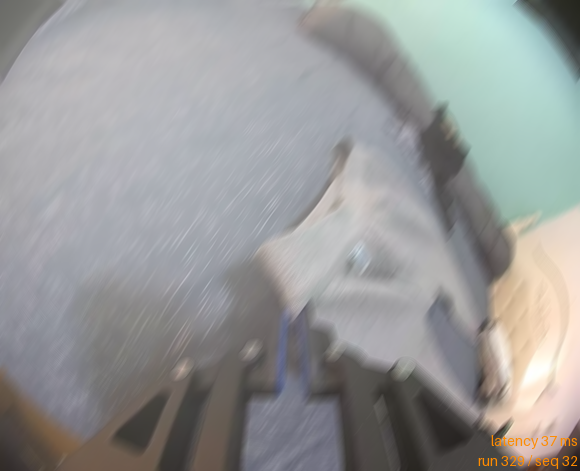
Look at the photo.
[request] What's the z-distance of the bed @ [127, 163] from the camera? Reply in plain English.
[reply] It's roughly 12.9 cm from the lens.
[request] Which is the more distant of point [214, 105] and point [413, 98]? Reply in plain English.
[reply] Point [413, 98] is further.
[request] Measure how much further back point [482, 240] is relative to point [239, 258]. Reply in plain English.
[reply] Roughly 71.8 cm farther from the camera.
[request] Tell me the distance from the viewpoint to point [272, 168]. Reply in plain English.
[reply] Roughly 22.7 cm.
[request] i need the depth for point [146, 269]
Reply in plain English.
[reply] That's 12.6 cm.
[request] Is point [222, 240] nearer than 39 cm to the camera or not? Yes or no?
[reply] Yes.
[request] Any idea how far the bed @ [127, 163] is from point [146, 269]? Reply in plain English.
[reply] Best guess: 8.6 cm.
